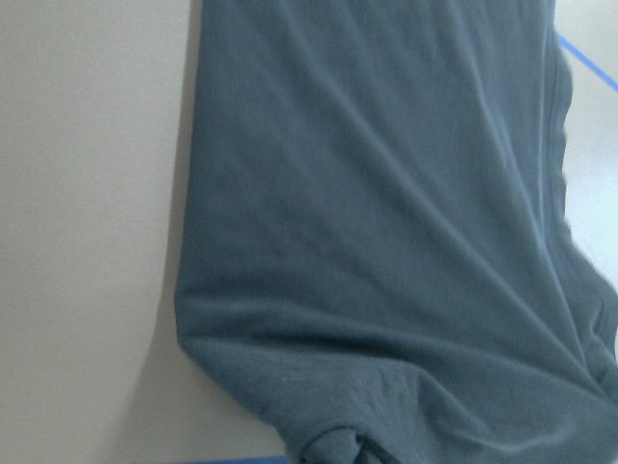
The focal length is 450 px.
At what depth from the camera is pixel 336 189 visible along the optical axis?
0.957 ft

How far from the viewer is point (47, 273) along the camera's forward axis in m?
0.21

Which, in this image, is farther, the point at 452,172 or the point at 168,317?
the point at 452,172

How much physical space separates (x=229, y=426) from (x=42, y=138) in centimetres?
17.6

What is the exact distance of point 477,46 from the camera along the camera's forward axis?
39.0 cm

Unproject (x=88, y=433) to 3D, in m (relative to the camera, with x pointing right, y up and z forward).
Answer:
(-0.105, -0.095, 0.213)

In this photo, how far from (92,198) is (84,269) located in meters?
0.03

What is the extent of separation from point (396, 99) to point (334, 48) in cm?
6.1

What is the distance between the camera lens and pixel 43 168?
209 millimetres

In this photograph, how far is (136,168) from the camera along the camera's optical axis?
23.2 centimetres

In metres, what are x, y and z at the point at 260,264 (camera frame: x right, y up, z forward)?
(-0.028, -0.017, 0.258)

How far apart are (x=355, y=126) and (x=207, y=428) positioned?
0.673 feet

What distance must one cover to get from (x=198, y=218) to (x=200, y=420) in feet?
0.36

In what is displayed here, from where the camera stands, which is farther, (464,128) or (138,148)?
(464,128)

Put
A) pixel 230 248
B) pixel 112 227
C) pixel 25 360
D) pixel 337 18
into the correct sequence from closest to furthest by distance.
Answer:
1. pixel 25 360
2. pixel 112 227
3. pixel 230 248
4. pixel 337 18

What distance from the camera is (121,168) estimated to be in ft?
0.75

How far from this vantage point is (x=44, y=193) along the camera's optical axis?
0.21 meters

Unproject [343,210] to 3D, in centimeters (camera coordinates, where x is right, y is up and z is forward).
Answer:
(2.2, 1.6, 29.5)

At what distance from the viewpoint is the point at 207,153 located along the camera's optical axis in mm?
249

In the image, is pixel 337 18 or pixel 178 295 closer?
pixel 178 295

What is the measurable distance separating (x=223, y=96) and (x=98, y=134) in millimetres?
71

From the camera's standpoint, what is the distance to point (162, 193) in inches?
9.40

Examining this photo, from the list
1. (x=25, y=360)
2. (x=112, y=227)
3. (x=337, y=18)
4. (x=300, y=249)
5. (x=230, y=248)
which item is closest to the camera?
(x=25, y=360)
